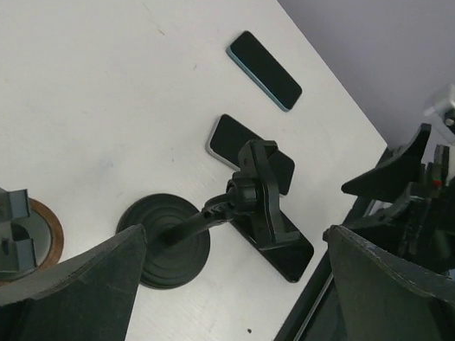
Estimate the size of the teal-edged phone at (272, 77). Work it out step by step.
True size ≈ 14.4 cm
Edges: (235, 40), (296, 101)
Size in pixels = √((296 − 235)² + (101 − 40)²) = 86 px
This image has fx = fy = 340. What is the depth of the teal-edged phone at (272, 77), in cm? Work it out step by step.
Depth = focal length × true size ÷ size in pixels = 340 × 14.4 ÷ 86 = 56.9 cm
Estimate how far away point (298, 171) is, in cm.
55.6
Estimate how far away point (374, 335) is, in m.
0.100
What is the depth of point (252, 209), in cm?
23.0
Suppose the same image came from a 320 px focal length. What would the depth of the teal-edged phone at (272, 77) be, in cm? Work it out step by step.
Depth = focal length × true size ÷ size in pixels = 320 × 14.4 ÷ 86 = 53.6 cm
